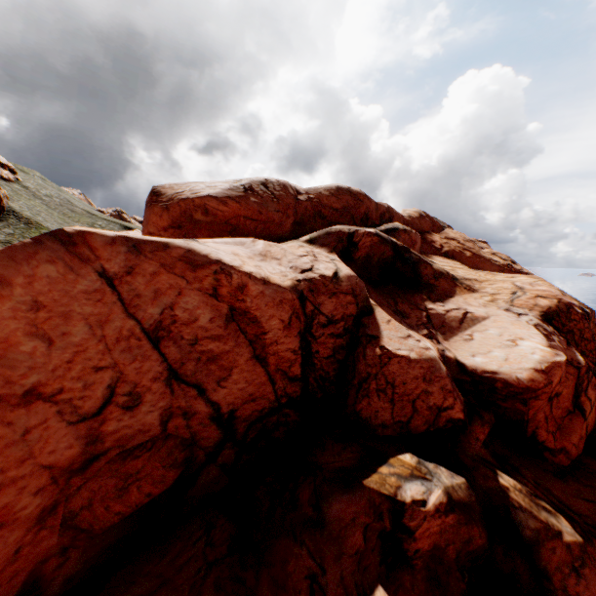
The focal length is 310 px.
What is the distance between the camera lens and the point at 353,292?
17216 millimetres

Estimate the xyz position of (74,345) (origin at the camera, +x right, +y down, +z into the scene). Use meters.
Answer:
(-7.39, 1.56, 10.39)

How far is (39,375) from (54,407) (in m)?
1.14

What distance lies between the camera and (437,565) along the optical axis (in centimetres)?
1078

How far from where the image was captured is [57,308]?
1019cm

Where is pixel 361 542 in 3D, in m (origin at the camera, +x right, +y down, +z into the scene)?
(2.16, 8.32, 10.73)

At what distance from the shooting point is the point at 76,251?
1106cm

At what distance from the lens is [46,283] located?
1016 cm

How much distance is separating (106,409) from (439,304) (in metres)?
18.5

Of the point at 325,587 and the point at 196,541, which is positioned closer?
the point at 325,587

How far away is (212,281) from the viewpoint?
13.8 meters

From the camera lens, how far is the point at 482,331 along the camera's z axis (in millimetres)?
18189

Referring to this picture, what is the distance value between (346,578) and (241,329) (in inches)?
372

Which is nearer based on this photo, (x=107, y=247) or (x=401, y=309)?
(x=107, y=247)

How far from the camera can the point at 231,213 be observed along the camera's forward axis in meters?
22.8

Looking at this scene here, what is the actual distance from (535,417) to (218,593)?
614 inches

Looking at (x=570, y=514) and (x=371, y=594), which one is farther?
(x=570, y=514)

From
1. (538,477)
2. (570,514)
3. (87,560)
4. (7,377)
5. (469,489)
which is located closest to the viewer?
(7,377)

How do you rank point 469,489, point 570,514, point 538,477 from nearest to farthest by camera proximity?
point 469,489, point 570,514, point 538,477

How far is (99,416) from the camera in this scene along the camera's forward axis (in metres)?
10.9

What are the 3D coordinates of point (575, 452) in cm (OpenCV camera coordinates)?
(1442, 799, 1626)

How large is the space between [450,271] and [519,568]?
60.3 feet

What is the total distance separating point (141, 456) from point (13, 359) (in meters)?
5.30
